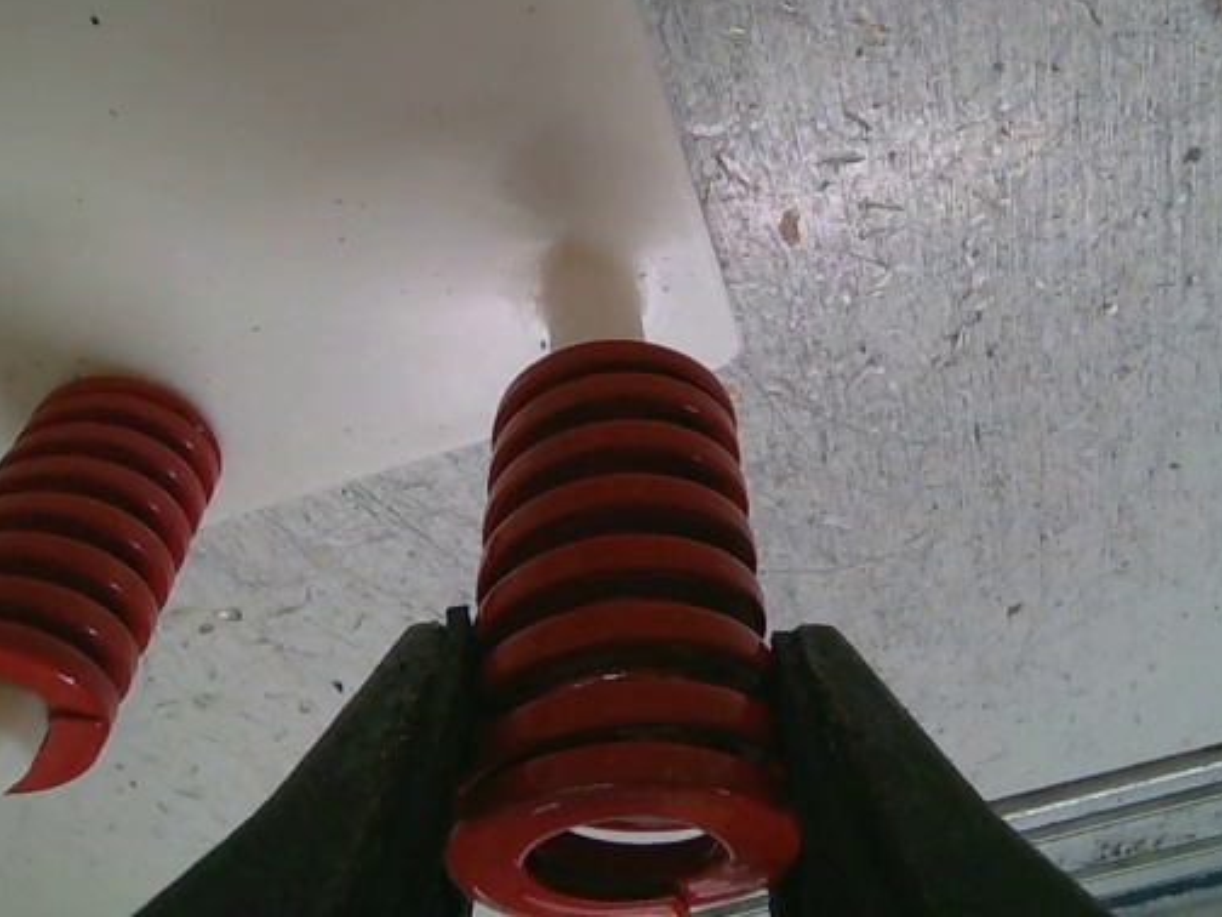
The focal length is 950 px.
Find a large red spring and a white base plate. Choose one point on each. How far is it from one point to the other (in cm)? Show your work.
Large red spring: at (626, 794), depth ≈ 7.4 cm
White base plate: at (243, 66), depth ≈ 13.5 cm
Gap in the image plane ≈ 9.3 cm
Depth gap = 13.5 − 7.4 = 6.1 cm
Straight-line distance = √(gap in the image plane² + depth gap²) = √(9.3² + 6.1²) = 11.1 cm
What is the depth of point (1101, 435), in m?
0.189
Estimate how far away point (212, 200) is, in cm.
14.7
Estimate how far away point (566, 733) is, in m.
0.077
